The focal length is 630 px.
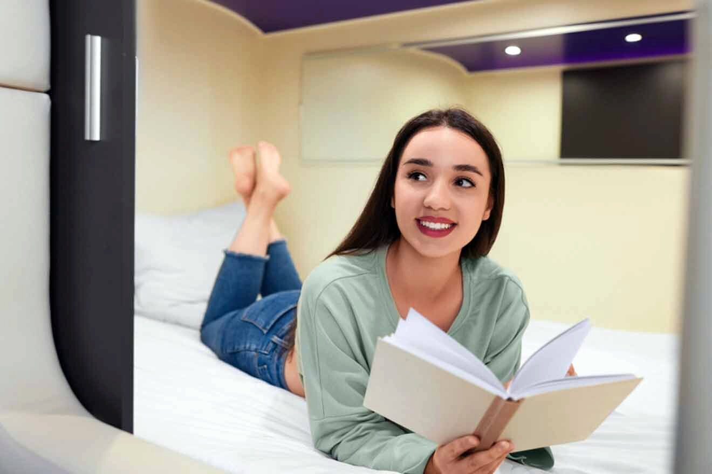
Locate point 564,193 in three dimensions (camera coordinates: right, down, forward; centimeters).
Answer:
(80, -17, 242)

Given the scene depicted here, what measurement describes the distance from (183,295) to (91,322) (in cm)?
140

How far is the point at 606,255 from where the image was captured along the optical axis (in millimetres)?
2344

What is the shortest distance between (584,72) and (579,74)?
0.07ft

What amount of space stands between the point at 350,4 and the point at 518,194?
1088 millimetres

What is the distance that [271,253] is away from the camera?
7.59 ft

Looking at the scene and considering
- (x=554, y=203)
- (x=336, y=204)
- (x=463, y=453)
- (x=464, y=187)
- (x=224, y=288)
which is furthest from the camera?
(x=336, y=204)

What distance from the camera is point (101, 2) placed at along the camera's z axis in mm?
861

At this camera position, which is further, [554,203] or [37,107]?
[554,203]

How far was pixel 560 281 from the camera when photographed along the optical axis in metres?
2.45

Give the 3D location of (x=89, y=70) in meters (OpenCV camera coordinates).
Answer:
(-0.37, -0.23, 0.87)

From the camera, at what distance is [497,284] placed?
1.26 m

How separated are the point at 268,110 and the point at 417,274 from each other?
7.39 ft

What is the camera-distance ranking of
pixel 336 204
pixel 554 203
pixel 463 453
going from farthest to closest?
pixel 336 204, pixel 554 203, pixel 463 453

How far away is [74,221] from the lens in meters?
0.93

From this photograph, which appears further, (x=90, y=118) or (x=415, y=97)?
(x=415, y=97)

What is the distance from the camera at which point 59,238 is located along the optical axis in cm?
95

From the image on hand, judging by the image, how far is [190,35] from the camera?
2967 mm

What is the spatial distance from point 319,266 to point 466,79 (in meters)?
1.68

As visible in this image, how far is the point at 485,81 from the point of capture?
256cm

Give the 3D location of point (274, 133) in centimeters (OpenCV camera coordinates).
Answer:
(-42, -53, 324)

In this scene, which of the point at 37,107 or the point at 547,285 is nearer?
the point at 37,107

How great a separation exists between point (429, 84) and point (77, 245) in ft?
6.84
